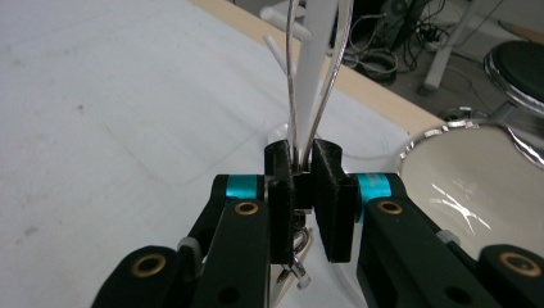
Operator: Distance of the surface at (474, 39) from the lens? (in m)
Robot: Approximately 1.548 m.
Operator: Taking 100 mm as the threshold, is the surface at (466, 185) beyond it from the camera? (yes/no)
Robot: Yes.
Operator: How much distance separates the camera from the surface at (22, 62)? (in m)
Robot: Approximately 0.348 m.
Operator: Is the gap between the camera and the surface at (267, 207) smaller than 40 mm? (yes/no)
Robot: No.
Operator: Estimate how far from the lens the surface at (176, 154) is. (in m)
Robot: Approximately 0.286 m.
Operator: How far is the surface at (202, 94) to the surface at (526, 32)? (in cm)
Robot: Approximately 180.6 cm.
